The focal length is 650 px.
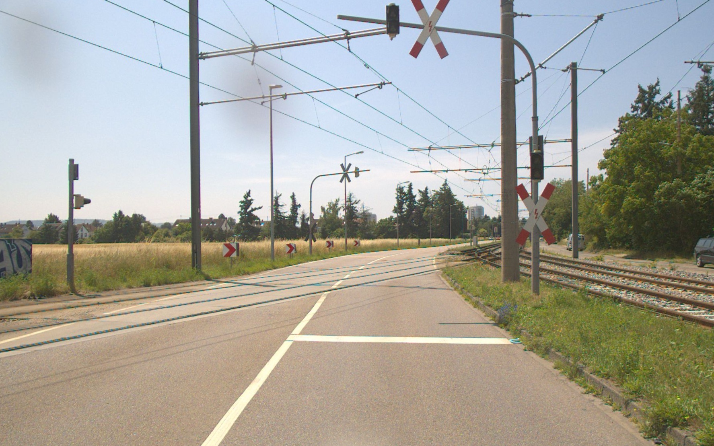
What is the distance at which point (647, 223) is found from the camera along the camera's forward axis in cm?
4576

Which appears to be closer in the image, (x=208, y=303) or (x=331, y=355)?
(x=331, y=355)

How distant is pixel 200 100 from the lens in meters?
23.3

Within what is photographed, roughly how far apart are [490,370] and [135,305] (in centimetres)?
893

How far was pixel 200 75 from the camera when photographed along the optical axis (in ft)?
76.5

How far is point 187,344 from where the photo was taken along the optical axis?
340 inches

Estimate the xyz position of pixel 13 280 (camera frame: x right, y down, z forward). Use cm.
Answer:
(-819, 131, 1568)

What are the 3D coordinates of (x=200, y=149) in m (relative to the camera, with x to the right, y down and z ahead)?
(-5.53, -2.48, 23.11)

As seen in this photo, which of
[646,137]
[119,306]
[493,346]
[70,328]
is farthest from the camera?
[646,137]

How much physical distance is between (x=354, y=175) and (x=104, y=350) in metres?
35.0

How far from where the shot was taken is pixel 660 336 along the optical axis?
7.63 metres

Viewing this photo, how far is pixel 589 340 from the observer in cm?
750

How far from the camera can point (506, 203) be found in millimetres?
16986

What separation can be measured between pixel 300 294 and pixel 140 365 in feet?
28.4

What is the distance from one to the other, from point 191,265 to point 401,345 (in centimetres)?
1463

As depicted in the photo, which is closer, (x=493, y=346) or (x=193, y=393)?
(x=193, y=393)

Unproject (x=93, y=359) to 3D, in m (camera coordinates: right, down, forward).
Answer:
(-3.05, 1.51, 7.60)

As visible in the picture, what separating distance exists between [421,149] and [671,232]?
18.3m

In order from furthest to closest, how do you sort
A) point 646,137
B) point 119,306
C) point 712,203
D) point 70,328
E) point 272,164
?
1. point 646,137
2. point 712,203
3. point 272,164
4. point 119,306
5. point 70,328

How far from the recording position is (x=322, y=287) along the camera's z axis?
705 inches

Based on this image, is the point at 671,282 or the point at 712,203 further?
the point at 712,203

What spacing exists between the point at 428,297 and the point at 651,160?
38.4 metres

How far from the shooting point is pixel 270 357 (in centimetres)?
791
